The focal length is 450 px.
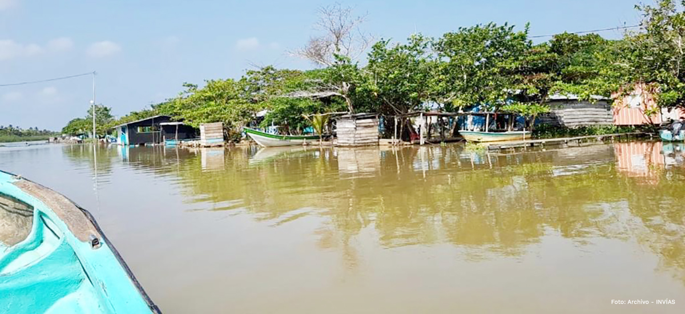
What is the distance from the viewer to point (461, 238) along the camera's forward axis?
504 centimetres

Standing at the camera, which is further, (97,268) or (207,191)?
(207,191)

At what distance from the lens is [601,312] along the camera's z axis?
10.4ft

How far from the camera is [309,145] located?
1051 inches

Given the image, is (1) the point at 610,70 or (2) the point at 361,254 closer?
(2) the point at 361,254

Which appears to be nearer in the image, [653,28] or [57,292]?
[57,292]

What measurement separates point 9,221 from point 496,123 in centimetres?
2299

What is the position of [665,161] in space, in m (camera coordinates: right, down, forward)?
(7.58, 0.11, 10.57)

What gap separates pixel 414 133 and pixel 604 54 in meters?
9.31

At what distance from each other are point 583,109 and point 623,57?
890 cm

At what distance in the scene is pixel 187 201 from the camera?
8.35 metres

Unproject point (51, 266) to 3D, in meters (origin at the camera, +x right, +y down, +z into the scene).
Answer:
(-1.94, 0.73, 2.99)

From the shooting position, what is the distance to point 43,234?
3.09m

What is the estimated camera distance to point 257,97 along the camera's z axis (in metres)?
31.1

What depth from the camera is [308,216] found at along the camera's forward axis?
21.3ft

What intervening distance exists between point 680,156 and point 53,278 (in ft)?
44.4

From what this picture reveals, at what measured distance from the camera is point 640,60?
1430 cm

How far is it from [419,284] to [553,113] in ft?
74.1

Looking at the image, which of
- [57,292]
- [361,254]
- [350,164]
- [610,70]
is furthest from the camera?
[610,70]

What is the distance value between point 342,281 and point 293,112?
2268 centimetres

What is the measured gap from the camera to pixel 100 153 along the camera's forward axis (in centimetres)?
2830

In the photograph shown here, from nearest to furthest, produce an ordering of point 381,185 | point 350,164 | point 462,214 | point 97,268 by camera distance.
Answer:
point 97,268, point 462,214, point 381,185, point 350,164

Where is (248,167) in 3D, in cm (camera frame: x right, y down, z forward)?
(-304, 34, 1449)
